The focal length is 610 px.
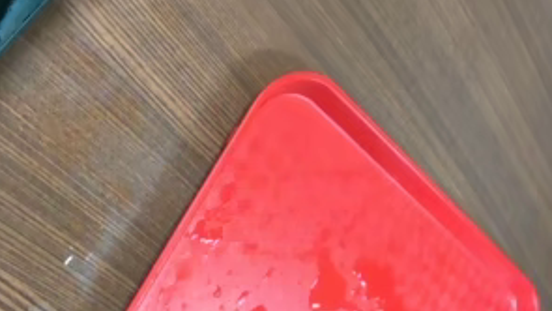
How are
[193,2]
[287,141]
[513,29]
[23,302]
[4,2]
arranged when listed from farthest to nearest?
[513,29]
[287,141]
[193,2]
[23,302]
[4,2]

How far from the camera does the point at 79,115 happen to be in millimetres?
315

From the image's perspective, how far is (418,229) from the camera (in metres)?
0.489

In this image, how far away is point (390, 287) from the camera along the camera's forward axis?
1.571 ft

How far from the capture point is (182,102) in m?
0.351

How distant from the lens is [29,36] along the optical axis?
29.4cm

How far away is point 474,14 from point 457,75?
53 mm

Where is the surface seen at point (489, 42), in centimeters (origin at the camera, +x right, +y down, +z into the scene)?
(17.8, -9.5, 51.7)

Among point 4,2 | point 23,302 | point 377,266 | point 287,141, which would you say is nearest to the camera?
point 4,2

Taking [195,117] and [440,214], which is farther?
[440,214]

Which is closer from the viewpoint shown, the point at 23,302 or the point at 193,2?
the point at 23,302

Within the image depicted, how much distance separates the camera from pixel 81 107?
315 mm

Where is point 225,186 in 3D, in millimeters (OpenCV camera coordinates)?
(-32, 19, 374)

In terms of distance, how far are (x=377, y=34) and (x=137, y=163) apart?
0.202 metres

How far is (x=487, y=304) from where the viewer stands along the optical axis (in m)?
0.560

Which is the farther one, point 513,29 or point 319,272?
point 513,29

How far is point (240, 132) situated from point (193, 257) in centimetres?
8.1

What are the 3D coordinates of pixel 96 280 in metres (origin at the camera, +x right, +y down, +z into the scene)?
(-0.100, 0.069, 0.334)

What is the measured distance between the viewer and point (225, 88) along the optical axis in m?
0.368

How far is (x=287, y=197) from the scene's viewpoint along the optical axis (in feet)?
1.329

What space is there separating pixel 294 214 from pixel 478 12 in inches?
9.34

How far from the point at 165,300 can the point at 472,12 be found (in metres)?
0.332
